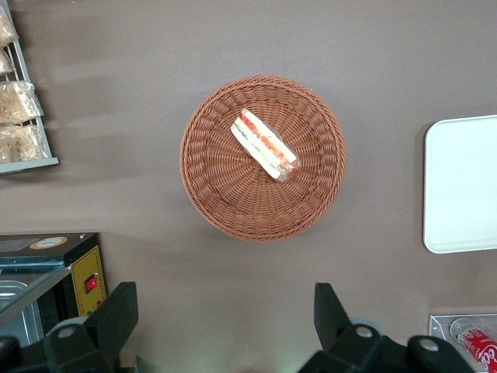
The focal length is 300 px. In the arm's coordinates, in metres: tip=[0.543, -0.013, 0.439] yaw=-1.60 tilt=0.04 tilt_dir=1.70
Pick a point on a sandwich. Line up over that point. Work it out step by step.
Sandwich: at (265, 146)
Where the gripper would land: (250, 179)
Offset right in the image ≈ 0.026 m
Offset up in the image ≈ 0.067 m
Image right, in the arm's axes = (cos(yaw), sin(yaw)) = (cos(-1.60), sin(-1.60)) = (-0.029, -1.000)
Image up, in the arm's axes = (-sin(yaw), cos(yaw)) = (1.000, -0.029)
Move = offset right · image right + offset up · image up = 0.026 · (-0.029, -1.000) + 0.067 · (1.000, -0.029) = (0.066, -0.028) m
Target = tip + move = (0.543, -0.013) + (0.066, -0.028) = (0.609, -0.041) m
Distance to move = √(0.066² + (-0.028)²) = 0.072 m
Lined up before the move (within 0.02 m)? 0.072 ≥ 0.02, so no
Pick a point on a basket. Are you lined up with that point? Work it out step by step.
Basket: at (208, 190)
Where the gripper would land: (250, 179)
Offset right in the image ≈ -0.081 m
Offset up in the image ≈ -0.019 m
Image right, in the arm's axes = (cos(yaw), sin(yaw)) = (cos(-1.60), sin(-1.60)) = (-0.029, -1.000)
Image up, in the arm's axes = (-sin(yaw), cos(yaw)) = (1.000, -0.029)
Move = offset right · image right + offset up · image up = -0.081 · (-0.029, -1.000) + (-0.019) · (1.000, -0.029) = (-0.017, 0.082) m
Target = tip + move = (0.543, -0.013) + (-0.017, 0.082) = (0.526, 0.069) m
Distance to move = √((-0.017)² + 0.082²) = 0.084 m
Lined up (within 0.02 m)? 0.084 ≥ 0.02, so no
